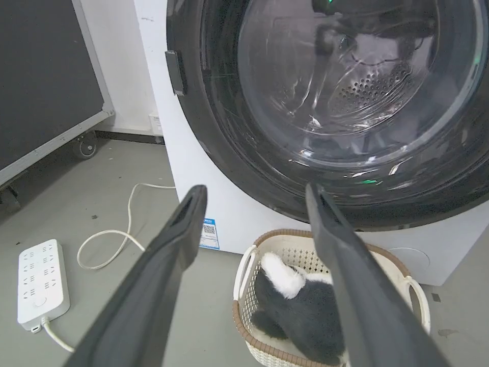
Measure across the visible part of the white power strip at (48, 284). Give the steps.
Actual size ≈ 11.2 cm
Edges: (18, 289), (66, 282)
Apparent size = √((66 - 18)² + (289 - 282)²) = 49 px
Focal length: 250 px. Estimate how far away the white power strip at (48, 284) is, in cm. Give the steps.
Distance = focal length × actual size / apparent size = 250 × 11.2 / 49 = 57.1 cm
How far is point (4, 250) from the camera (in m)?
0.690
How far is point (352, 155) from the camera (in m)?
0.419
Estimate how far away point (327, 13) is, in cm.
32.6
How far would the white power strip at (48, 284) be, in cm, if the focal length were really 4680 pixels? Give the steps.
Distance = focal length × actual size / apparent size = 4680 × 11.2 / 49 = 1069.7 cm
